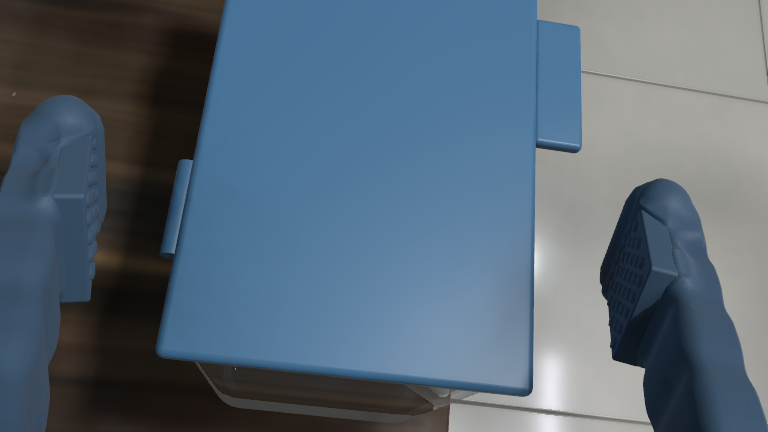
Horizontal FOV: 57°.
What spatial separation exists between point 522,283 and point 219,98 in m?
0.09

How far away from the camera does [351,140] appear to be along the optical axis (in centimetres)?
18.0

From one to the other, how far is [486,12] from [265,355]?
0.368 feet

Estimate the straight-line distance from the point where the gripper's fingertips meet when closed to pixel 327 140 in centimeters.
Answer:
1.7

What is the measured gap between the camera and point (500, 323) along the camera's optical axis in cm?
16.9

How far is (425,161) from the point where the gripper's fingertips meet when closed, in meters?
0.02

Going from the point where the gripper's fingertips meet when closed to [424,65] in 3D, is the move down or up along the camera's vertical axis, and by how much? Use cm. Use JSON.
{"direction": "up", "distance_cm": 3.5}

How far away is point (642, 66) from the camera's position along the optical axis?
4.269 ft

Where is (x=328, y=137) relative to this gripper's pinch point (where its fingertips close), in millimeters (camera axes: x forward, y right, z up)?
(3, -10, 15)

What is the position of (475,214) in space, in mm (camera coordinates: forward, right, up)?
(178, 23, 0)

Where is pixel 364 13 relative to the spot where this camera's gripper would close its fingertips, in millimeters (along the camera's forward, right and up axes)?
(17, -1, 50)

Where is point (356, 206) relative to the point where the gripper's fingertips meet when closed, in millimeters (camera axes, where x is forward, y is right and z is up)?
(-3, -3, -3)

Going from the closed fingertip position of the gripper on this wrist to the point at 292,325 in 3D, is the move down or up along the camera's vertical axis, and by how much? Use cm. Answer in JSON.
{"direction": "down", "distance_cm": 3.0}

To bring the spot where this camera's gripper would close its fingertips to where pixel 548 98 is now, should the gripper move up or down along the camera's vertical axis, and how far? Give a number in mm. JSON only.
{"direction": "up", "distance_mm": 27}

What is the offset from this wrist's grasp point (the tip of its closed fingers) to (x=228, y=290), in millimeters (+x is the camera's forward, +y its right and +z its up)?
(-14, -32, -22)

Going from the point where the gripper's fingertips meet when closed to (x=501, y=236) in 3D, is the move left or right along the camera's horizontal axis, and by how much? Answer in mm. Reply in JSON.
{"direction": "right", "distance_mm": 33}

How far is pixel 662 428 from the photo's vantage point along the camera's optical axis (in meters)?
0.12

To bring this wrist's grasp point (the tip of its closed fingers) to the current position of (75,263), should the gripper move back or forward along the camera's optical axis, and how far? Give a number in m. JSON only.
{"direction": "back", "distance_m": 0.039}

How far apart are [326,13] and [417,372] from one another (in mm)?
98

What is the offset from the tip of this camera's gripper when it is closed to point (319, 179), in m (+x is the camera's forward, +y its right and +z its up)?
(-0.002, -0.012, 0.004)
